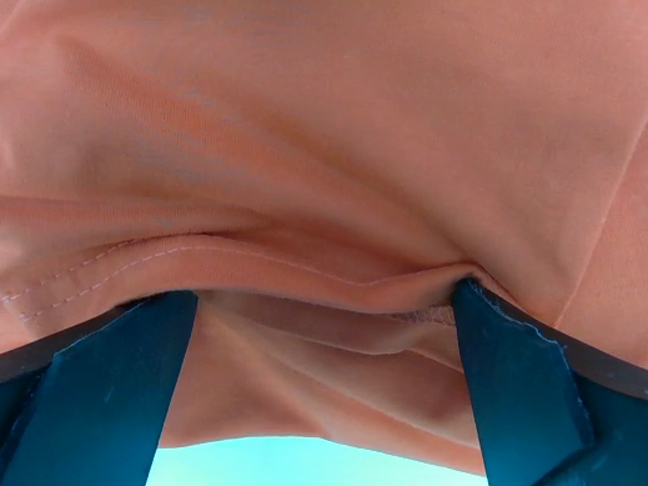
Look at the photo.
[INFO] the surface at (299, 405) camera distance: 16.5 cm.
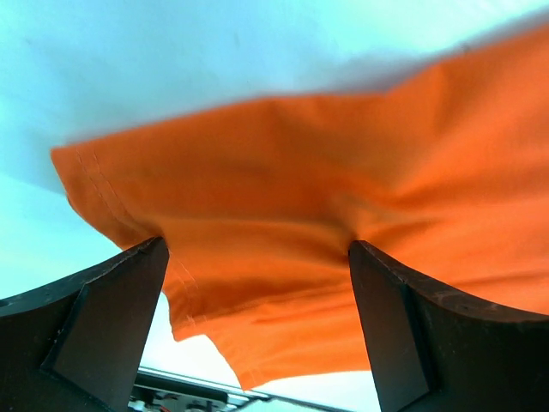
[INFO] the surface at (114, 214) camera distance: 13.7 cm.
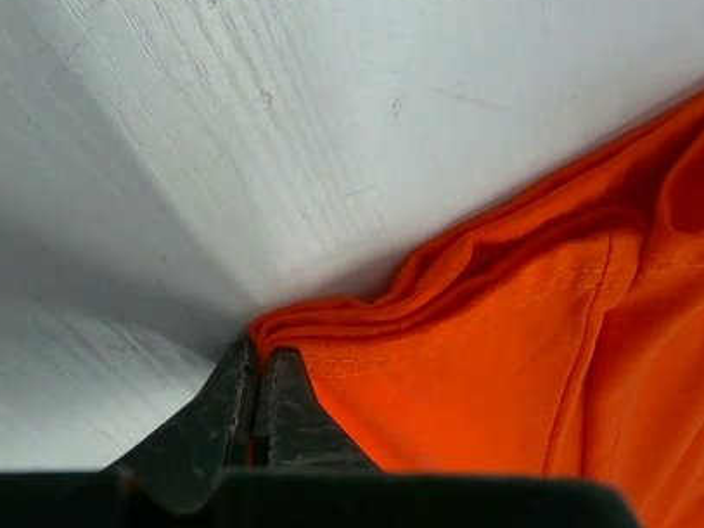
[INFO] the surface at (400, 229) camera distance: 14.6 cm.
